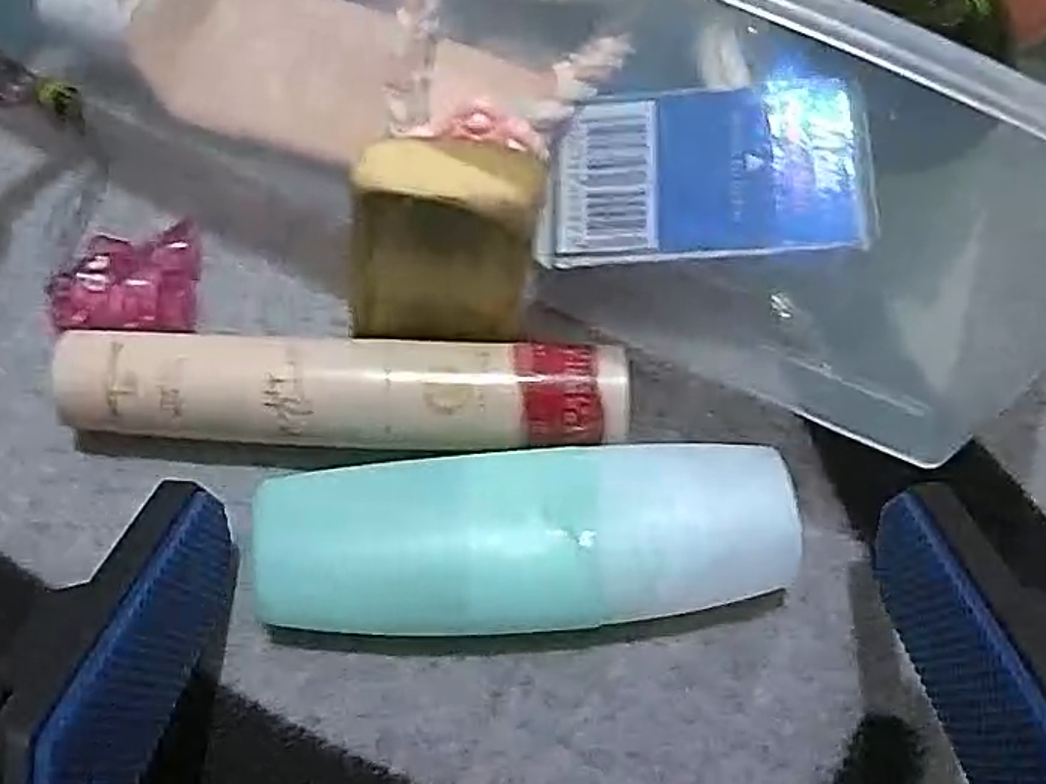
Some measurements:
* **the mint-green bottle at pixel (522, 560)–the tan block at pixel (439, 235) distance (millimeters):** 42
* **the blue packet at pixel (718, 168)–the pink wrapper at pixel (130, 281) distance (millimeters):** 94
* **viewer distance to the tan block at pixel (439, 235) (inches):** 5
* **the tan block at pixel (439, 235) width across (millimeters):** 24
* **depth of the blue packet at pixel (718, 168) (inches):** 4
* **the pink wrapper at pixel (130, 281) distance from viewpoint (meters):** 0.14
